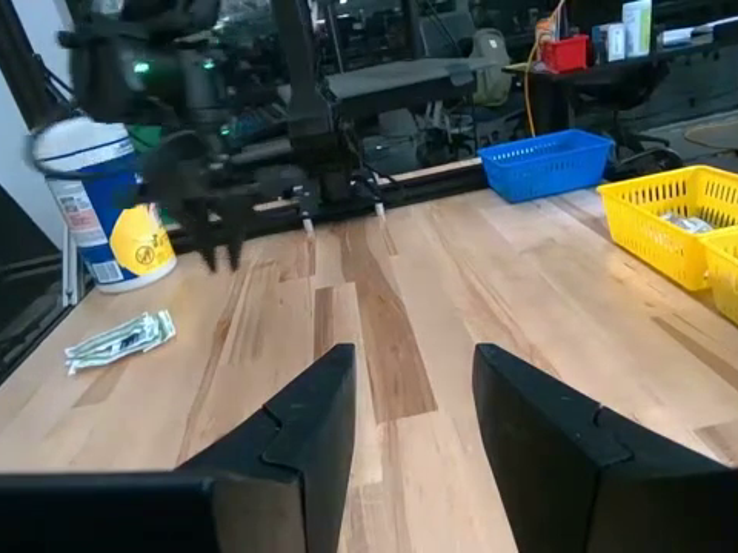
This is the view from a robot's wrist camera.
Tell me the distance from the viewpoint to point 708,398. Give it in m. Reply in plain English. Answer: From the viewpoint of this photo, point 708,398 is 0.298 m away.
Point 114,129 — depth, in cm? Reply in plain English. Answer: From the lens, point 114,129 is about 59.2 cm away.
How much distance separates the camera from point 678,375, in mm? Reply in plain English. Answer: In this image, the depth of point 678,375 is roughly 321 mm.
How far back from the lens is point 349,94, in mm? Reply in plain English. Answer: From where the picture was taken, point 349,94 is about 1106 mm away.
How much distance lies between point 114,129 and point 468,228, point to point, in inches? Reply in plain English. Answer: Point 468,228 lies at a distance from point 114,129 of about 17.4 in.
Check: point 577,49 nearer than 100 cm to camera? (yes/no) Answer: no
